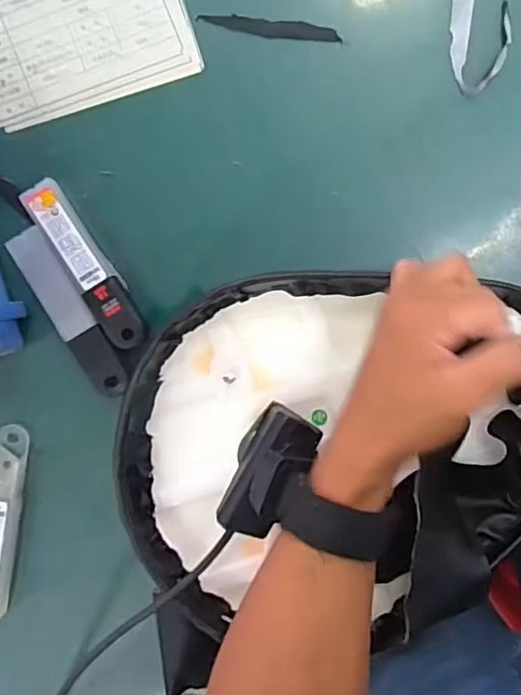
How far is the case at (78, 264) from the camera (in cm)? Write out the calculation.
Edge pixels: (37, 183), (139, 345)
Real span ≈ 13.1 cm
Span in the image = √((139 - 37)² + (345 - 183)²) = 191 px
Focal length ≈ 570 px
Depth = focal length · real span / span in the image = 570 · 13.1 / 191 = 39.1 cm
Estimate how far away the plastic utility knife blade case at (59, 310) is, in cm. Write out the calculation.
Edge pixels: (18, 234), (122, 392)
Real span ≈ 12.9 cm
Span in the image = √((122 - 18)² + (392 - 234)²) = 189 px
Depth = focal length · real span / span in the image = 570 · 12.9 / 189 = 38.9 cm
